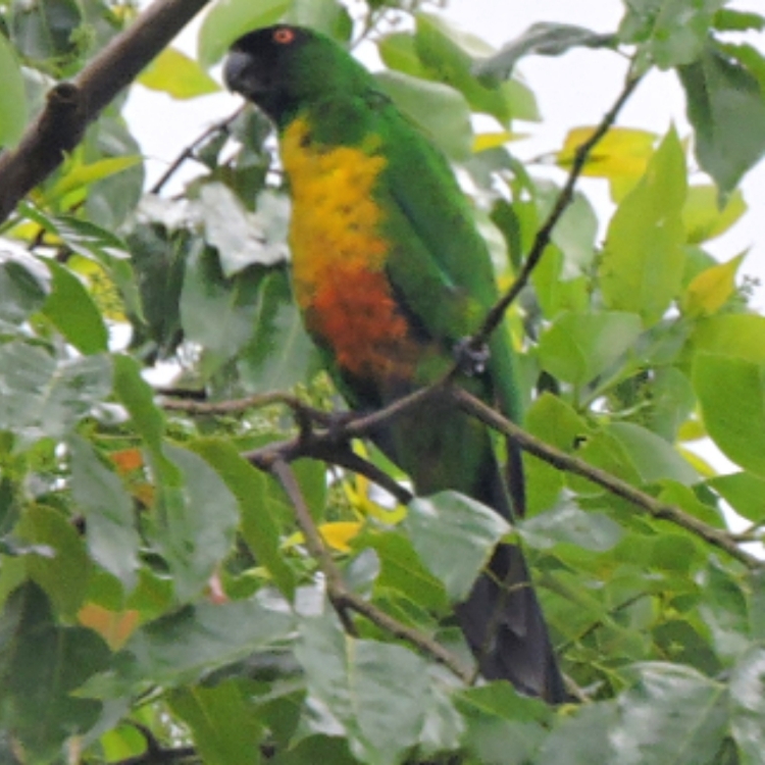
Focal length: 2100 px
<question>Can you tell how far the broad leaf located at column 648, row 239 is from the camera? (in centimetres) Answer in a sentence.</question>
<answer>In this image, the depth of the broad leaf located at column 648, row 239 is roughly 134.1 centimetres.</answer>
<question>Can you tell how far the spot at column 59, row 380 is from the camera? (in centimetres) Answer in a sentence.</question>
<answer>In this image, the depth of the spot at column 59, row 380 is roughly 90.9 centimetres.</answer>
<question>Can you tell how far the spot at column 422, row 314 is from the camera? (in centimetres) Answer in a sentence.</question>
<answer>In this image, the depth of the spot at column 422, row 314 is roughly 157.0 centimetres.</answer>
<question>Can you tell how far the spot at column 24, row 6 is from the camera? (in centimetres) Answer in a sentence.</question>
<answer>In this image, the depth of the spot at column 24, row 6 is roughly 137.9 centimetres.</answer>
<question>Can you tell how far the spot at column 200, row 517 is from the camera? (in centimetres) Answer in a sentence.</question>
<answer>In this image, the depth of the spot at column 200, row 517 is roughly 95.6 centimetres.</answer>
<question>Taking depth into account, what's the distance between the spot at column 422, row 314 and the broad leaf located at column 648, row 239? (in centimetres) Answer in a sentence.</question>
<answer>The estimated distance from the broad leaf located at column 648, row 239 to the spot at column 422, row 314 is 26.5 centimetres.</answer>
